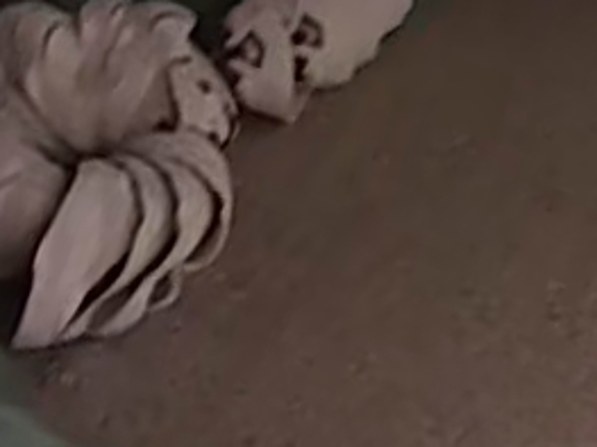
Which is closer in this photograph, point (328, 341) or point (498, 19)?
point (328, 341)

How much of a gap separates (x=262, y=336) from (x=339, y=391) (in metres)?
0.101

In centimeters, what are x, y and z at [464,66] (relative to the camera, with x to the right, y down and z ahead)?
(18.7, -17.6, 147.8)

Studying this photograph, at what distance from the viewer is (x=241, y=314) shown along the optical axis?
4.033 feet

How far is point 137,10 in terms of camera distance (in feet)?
4.481

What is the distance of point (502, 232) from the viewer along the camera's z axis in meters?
1.271

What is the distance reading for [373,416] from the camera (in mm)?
1122

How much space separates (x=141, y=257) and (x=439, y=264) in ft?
0.933

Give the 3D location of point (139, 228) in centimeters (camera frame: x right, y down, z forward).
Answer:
(-14.4, 0.4, 117.9)

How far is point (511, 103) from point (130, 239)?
1.606 feet

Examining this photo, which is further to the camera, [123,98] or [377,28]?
[377,28]

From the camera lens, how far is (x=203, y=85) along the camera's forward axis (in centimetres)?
133.4

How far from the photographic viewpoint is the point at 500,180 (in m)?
1.336

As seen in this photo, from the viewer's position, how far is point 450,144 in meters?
1.387

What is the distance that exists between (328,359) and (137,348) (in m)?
0.181

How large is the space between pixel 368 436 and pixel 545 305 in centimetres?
22.0

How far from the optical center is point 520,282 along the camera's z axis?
122.2 centimetres

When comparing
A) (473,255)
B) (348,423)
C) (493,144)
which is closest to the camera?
(348,423)

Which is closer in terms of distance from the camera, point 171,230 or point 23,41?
point 171,230

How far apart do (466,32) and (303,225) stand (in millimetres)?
369

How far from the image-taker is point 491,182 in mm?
1333

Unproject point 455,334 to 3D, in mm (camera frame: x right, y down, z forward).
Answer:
(143, 101, 1179)

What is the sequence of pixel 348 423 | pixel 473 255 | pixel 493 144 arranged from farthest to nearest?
1. pixel 493 144
2. pixel 473 255
3. pixel 348 423
